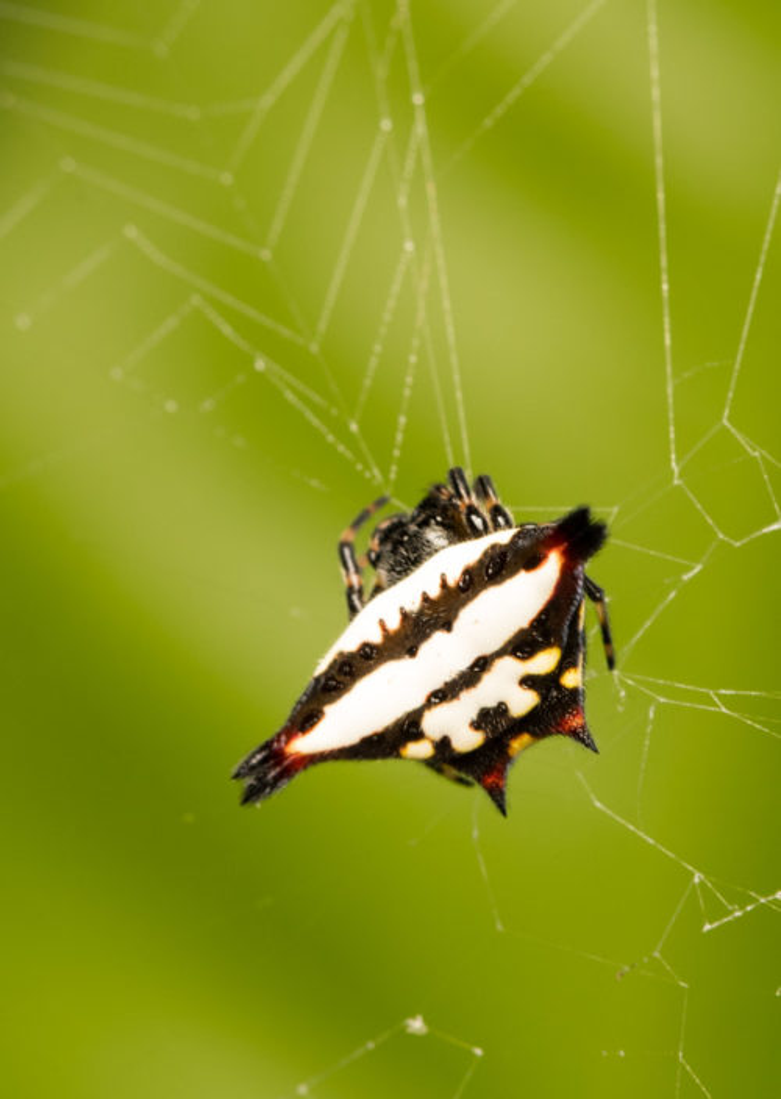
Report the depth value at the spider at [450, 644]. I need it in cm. 3.8 centimetres.
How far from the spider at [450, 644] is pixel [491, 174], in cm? 1.6 centimetres.
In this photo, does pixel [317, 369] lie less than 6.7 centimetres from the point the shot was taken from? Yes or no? Yes.
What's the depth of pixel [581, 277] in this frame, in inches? 1.8 inches.
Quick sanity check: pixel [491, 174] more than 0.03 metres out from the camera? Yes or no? Yes.
